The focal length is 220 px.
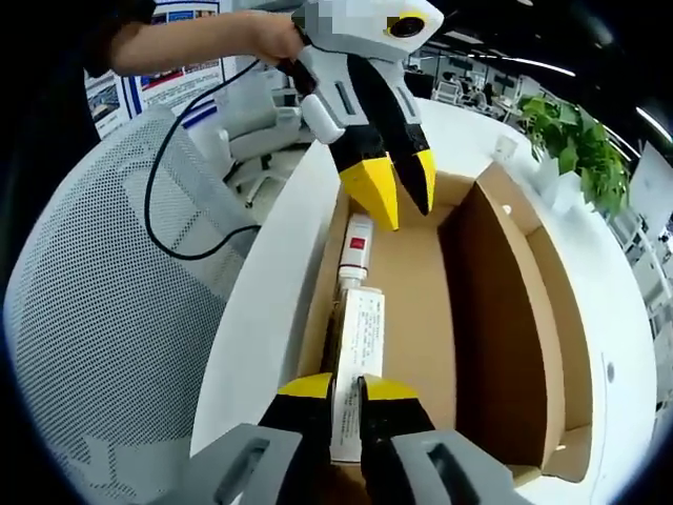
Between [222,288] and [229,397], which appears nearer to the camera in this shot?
[229,397]

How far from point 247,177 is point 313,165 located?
1.565 m

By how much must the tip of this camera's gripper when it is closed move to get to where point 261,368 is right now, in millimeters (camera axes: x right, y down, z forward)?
(-89, 35, 53)

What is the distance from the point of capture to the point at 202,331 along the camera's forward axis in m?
0.220

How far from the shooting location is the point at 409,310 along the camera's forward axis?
0.705ft

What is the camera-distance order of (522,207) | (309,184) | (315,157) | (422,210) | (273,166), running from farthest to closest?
(273,166), (315,157), (309,184), (522,207), (422,210)

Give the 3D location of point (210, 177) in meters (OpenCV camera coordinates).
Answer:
(-0.168, -0.116, 0.222)

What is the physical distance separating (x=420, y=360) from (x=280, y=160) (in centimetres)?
206.0

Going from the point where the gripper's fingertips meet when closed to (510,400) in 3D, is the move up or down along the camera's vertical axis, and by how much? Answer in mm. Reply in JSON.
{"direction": "down", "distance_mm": 42}

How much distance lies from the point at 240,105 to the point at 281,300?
178.2 cm

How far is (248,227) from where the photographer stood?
294mm

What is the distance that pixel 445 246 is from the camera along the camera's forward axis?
268mm

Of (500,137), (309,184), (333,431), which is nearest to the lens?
(333,431)

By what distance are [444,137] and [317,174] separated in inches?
18.21

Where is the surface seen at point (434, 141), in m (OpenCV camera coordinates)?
(0.248, -0.361, 0.512)

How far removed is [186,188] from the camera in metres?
0.194

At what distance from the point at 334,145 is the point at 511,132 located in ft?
4.993

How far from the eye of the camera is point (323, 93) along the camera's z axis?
0.303 ft

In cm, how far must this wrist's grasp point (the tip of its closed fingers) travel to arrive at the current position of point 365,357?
0.4

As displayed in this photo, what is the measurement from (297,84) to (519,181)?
24.04 inches

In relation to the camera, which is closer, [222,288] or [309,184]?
[222,288]

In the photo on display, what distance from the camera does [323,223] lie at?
293 millimetres

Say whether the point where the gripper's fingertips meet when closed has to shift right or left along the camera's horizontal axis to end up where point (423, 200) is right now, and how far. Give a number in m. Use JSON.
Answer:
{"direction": "right", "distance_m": 0.045}

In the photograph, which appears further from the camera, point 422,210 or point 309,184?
point 309,184

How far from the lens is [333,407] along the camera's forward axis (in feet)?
0.353

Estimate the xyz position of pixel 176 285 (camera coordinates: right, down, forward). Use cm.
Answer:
(-18.7, 1.7, 19.3)

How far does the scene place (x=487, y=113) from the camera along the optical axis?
124.97 inches
